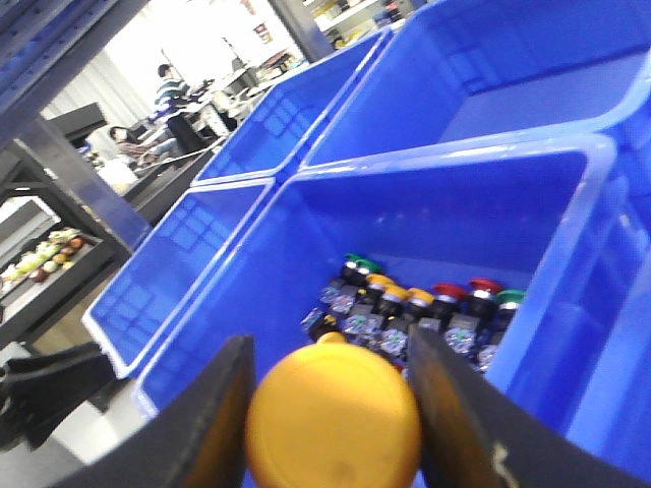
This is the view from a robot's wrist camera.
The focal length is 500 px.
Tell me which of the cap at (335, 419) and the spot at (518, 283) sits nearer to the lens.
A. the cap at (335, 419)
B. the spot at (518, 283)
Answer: A
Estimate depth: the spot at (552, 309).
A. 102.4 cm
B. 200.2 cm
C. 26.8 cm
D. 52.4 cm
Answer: C
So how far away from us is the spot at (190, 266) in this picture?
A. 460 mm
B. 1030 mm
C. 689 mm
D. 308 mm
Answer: B
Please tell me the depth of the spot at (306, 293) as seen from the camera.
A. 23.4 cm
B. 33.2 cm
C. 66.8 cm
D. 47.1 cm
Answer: C
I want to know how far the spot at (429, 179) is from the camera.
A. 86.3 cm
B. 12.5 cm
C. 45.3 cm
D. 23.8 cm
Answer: C
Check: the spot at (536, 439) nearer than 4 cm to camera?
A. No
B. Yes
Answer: A
